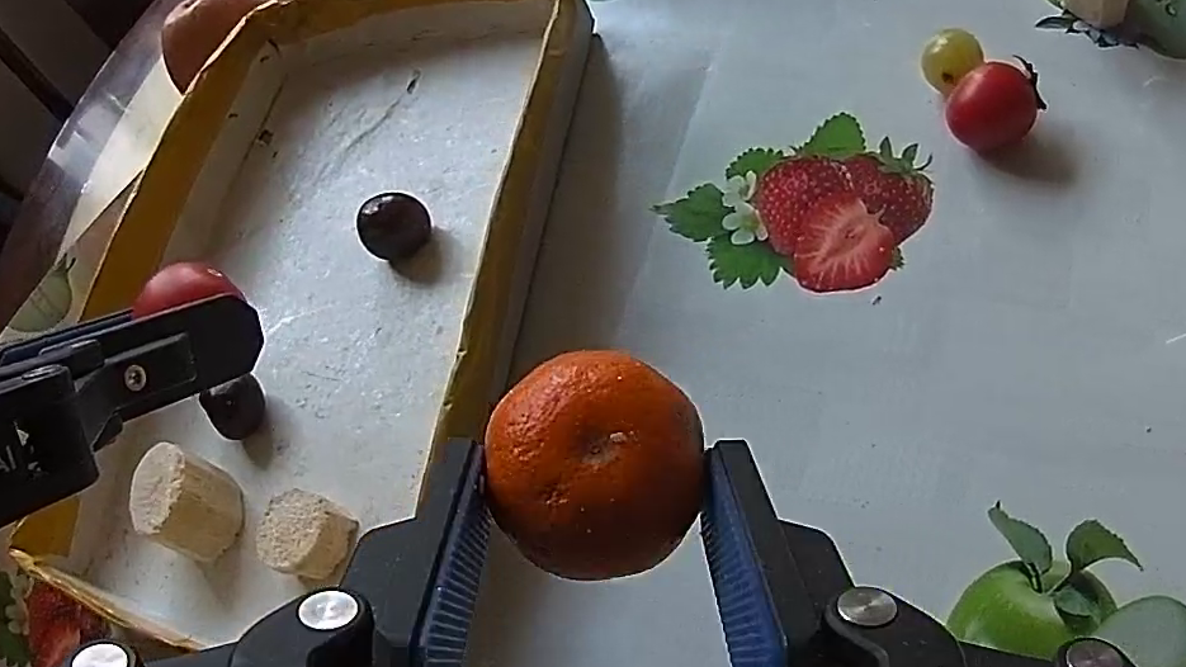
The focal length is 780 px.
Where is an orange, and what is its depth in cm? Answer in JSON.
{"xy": [596, 477], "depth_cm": 10.9}
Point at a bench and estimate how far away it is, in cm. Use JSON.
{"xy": [1012, 275], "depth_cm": 22.0}
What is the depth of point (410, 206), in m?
0.290
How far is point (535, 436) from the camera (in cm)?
11.3
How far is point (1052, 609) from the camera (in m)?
0.160
